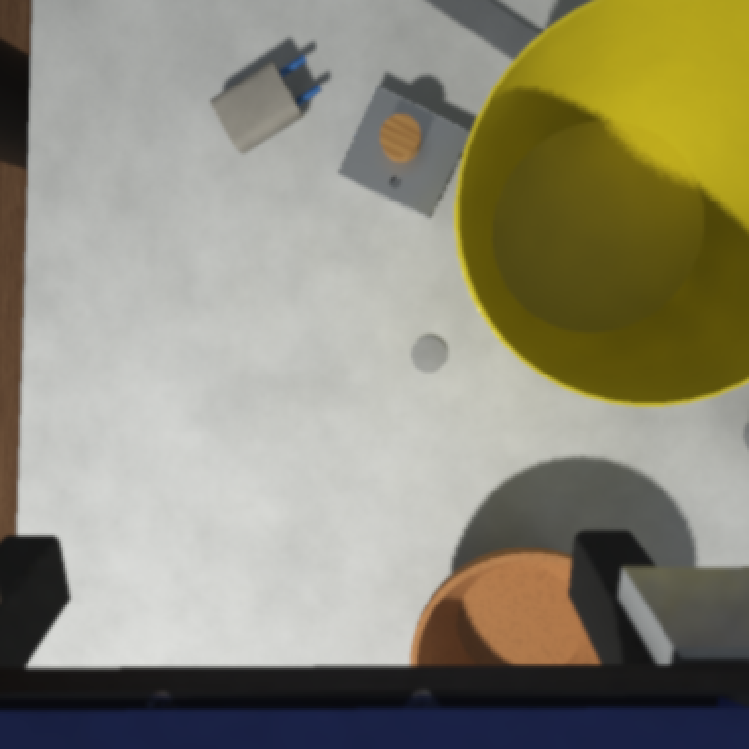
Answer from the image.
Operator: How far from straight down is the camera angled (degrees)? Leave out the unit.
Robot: 8
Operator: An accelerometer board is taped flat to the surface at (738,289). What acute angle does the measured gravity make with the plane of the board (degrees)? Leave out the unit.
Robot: 15
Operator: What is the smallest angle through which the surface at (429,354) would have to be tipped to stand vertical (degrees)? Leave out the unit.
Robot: 90
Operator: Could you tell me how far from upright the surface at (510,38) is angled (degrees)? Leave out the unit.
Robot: 89
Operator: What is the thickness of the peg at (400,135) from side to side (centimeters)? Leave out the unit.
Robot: 2.3
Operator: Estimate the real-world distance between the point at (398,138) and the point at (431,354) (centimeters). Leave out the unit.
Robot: 13.1
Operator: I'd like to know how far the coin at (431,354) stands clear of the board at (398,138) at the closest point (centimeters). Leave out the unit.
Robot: 7.2
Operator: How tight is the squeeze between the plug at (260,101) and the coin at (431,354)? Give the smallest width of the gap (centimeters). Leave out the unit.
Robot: 15.4
